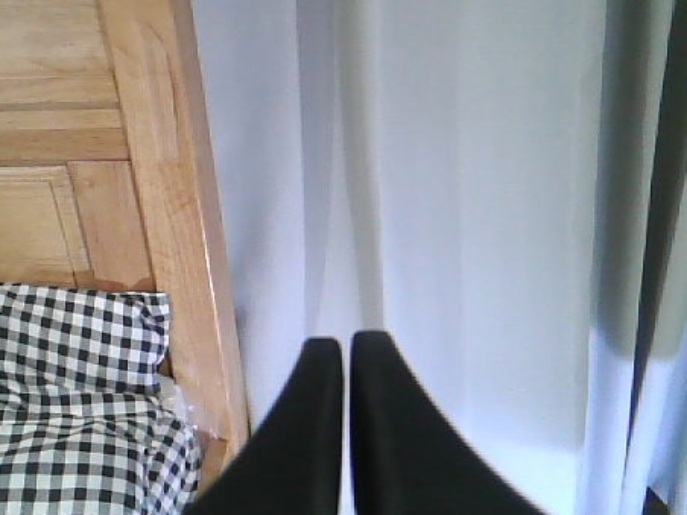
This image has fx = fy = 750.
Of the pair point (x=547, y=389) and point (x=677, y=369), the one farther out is point (x=677, y=369).
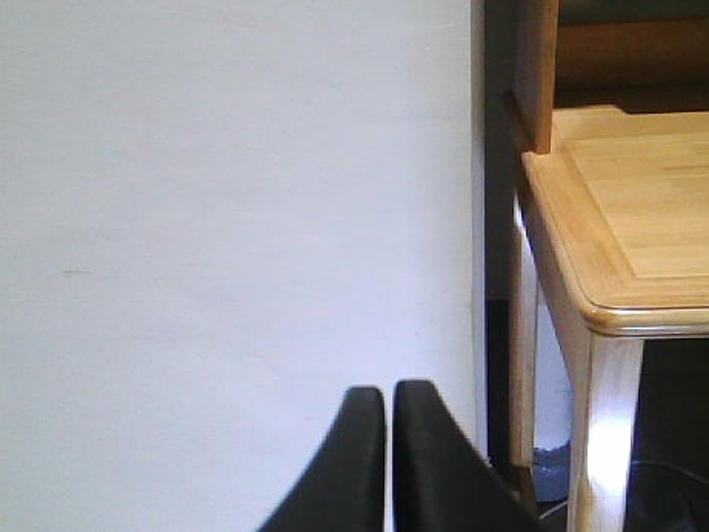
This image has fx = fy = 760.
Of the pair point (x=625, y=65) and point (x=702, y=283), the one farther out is point (x=625, y=65).
